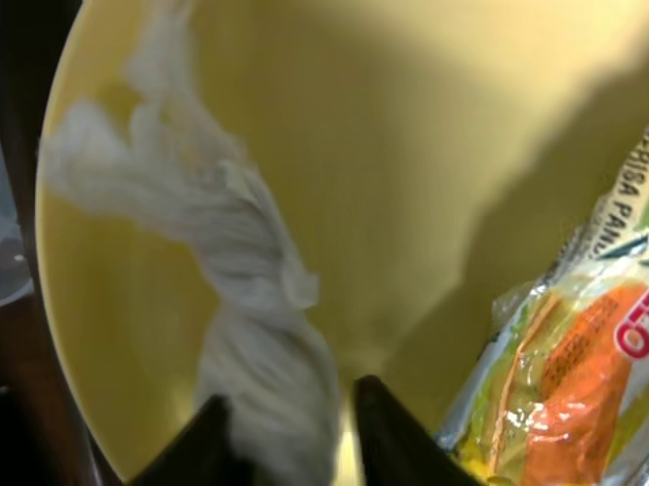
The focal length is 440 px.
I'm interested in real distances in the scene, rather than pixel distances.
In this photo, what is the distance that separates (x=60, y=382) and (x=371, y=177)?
94 millimetres

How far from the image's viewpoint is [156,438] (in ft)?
0.312

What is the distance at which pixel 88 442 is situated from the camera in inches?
4.28

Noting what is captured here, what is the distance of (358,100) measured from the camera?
0.103m

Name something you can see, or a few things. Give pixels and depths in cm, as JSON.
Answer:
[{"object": "twisted white tissue", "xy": [222, 243], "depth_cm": 9.2}, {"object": "yellow plate", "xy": [430, 161], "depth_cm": 10.6}, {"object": "snack wrapper", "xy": [599, 353], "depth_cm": 9.9}]

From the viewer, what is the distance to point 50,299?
0.084 meters

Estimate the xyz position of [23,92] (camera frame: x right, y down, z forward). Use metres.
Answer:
(-0.069, -0.035, 0.096)

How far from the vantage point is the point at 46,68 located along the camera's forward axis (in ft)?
0.314

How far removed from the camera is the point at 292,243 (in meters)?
0.098

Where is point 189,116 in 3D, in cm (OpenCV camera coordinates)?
(-2.8, -2.6, 8.8)

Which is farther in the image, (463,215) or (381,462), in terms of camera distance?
(463,215)

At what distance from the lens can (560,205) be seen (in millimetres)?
107

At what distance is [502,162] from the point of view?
0.347 ft

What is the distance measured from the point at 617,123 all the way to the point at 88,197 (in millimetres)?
117

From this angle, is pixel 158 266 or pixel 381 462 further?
pixel 158 266

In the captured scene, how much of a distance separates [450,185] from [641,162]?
3.9 cm
